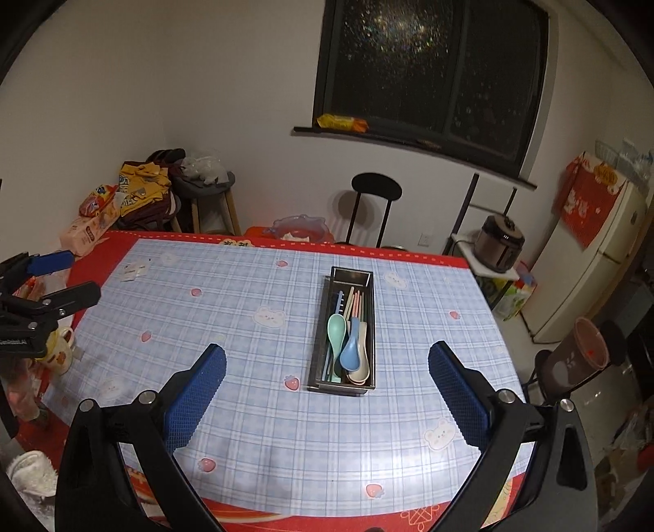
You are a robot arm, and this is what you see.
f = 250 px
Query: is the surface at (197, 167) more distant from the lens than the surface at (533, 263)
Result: no
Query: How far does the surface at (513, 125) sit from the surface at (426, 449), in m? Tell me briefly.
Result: Approximately 1.813 meters.
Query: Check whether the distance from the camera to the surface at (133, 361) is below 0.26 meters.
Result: no
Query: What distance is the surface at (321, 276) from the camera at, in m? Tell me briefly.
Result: The surface at (321, 276) sits about 0.614 meters away.
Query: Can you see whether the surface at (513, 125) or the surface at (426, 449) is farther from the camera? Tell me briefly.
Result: The more distant is the surface at (513, 125).
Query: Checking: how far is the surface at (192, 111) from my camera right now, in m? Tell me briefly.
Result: 1.016 meters.
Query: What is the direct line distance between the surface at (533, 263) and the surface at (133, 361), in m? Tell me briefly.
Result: 2.436 meters or so.
